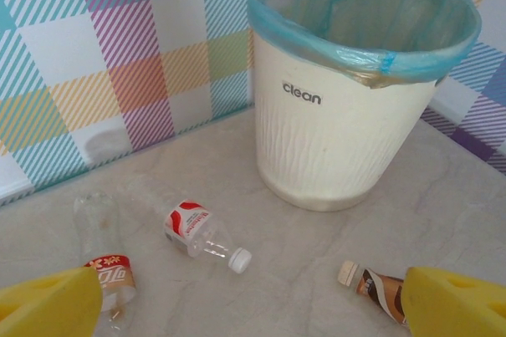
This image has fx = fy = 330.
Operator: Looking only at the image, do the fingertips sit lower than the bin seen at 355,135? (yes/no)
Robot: yes
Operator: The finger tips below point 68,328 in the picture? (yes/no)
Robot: no
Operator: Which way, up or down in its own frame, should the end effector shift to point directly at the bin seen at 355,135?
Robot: down
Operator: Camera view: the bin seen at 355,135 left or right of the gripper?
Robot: right
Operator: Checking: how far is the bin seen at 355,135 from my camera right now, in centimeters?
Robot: 37.7 cm
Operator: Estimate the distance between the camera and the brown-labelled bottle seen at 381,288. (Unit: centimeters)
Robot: 41.5 cm
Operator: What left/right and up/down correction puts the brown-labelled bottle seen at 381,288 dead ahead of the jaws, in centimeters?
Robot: right 16.9 cm, then down 25.5 cm
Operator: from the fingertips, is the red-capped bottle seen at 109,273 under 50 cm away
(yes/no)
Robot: yes
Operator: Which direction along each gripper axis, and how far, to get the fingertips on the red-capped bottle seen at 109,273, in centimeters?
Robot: left 16.9 cm, then down 22.3 cm, then forward 22.8 cm
